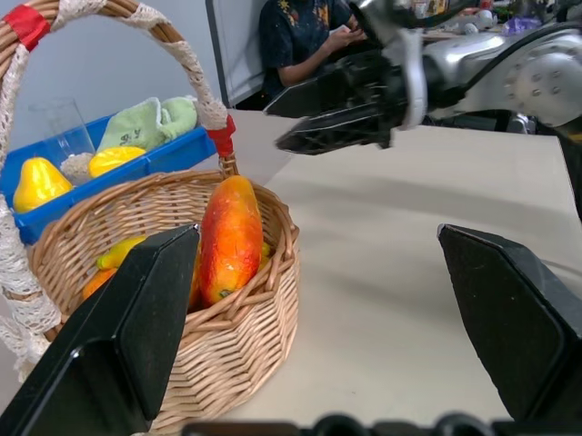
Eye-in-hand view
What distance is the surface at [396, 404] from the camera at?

The surface at [396, 404] sits 9.6 inches from the camera.

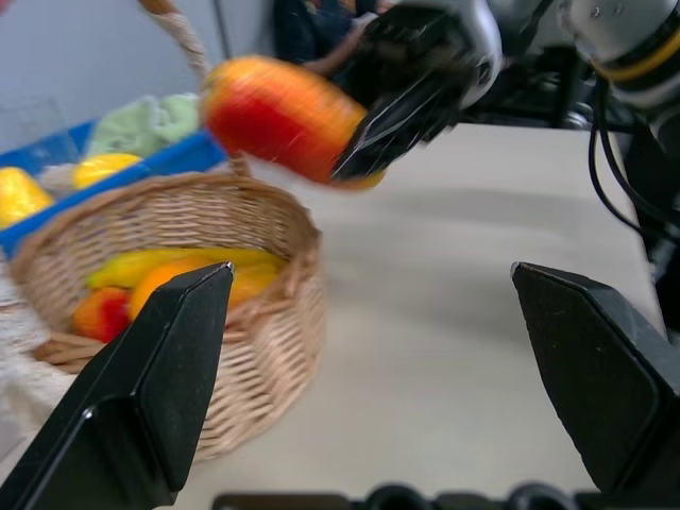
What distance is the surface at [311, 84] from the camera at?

The surface at [311, 84] sits 7.4 inches from the camera.

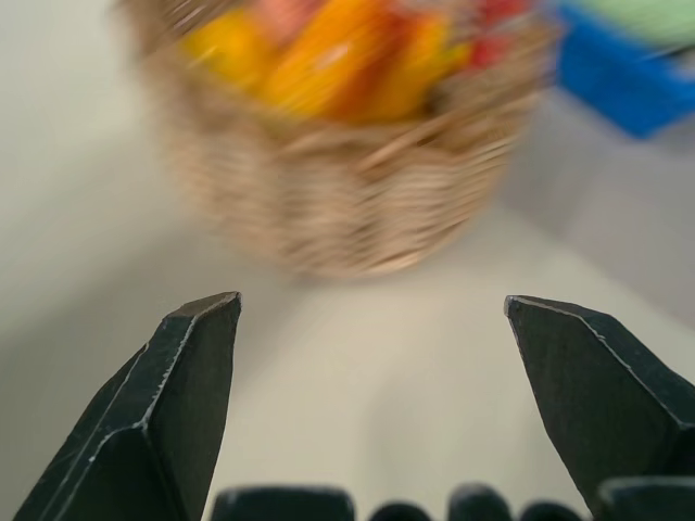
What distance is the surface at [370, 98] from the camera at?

The surface at [370, 98] sits 7.1 inches from the camera.

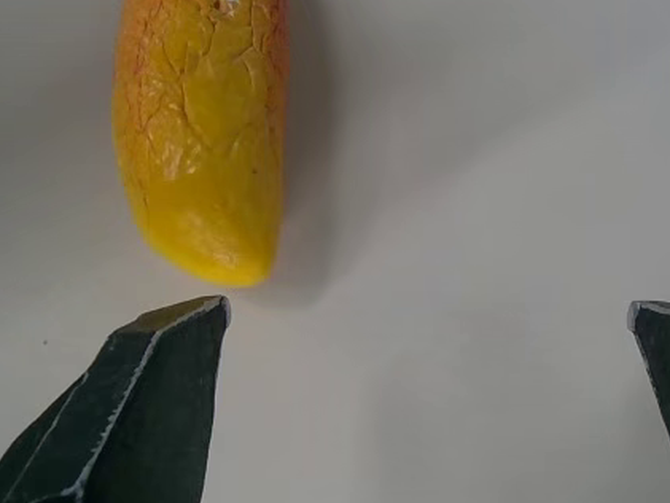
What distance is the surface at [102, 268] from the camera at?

The surface at [102, 268] sits 7.0 inches from the camera.

